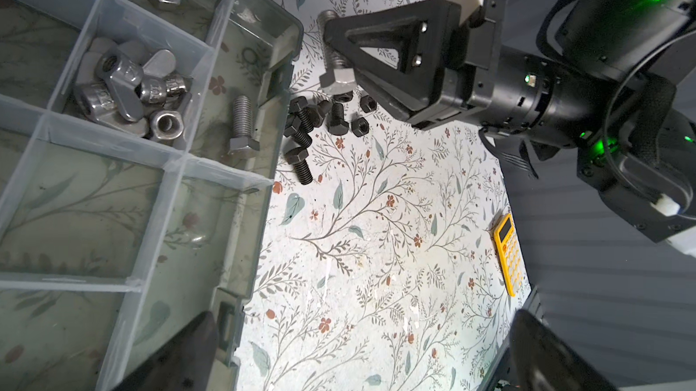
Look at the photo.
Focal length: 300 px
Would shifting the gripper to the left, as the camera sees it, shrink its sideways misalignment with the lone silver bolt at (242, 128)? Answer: yes
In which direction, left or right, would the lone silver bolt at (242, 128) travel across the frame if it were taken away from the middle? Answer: left
